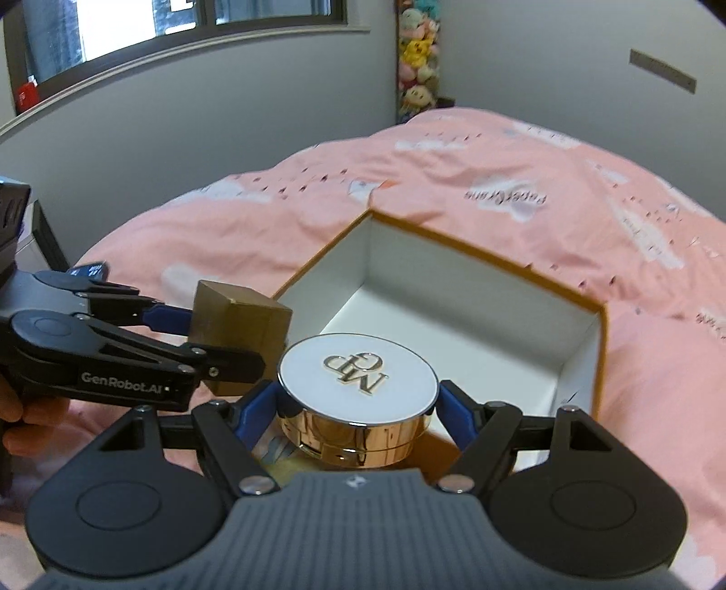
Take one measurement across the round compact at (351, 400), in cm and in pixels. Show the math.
Actual span ≈ 5.4 cm
Opposite edges: (287, 400), (434, 402)
Apparent span = √((434 − 287)² + (402 − 400)²) = 147 px
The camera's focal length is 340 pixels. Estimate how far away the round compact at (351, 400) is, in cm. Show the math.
Depth = focal length × actual span ÷ apparent span = 340 × 5.4 ÷ 147 = 12.5 cm
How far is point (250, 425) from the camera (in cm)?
10.0
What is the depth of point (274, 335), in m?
0.20
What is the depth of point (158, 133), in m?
1.07
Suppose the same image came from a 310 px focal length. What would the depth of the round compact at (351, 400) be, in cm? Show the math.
Depth = focal length × actual span ÷ apparent span = 310 × 5.4 ÷ 147 = 11.4 cm
